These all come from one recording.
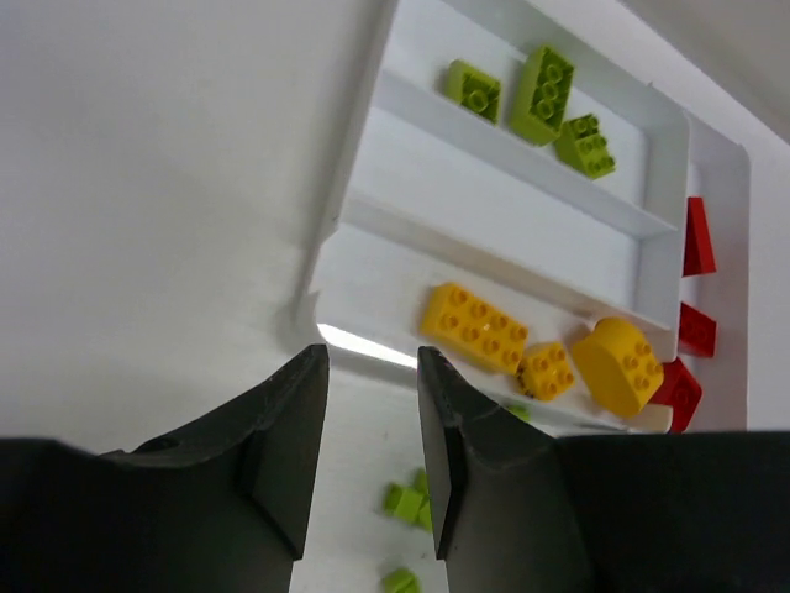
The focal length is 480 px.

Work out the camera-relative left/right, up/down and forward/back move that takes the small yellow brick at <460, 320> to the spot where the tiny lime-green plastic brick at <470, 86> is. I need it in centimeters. Right by 1.2 cm, up by 15.1 cm, forward by 3.2 cm
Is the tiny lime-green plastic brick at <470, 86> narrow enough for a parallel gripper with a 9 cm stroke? Yep
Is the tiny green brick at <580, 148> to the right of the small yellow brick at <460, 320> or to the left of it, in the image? Right
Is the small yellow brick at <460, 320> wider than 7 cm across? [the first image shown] Nope
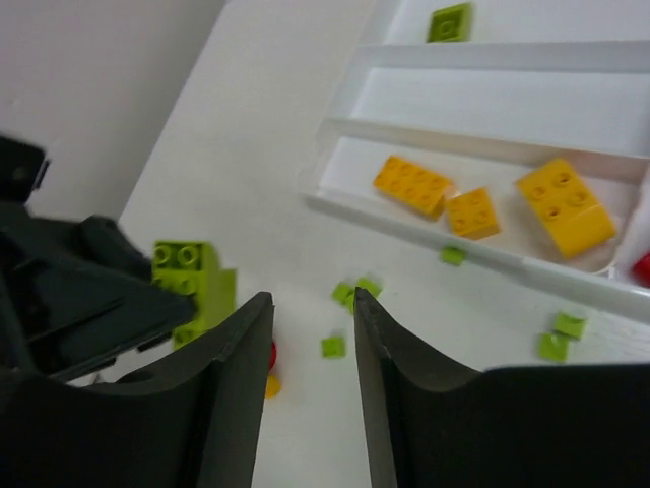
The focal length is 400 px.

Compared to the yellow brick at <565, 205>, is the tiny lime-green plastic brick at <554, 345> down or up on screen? Down
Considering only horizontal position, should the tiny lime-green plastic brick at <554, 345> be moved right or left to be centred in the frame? Left
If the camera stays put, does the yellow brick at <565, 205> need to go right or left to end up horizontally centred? Left
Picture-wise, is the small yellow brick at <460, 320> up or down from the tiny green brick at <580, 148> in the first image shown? Down
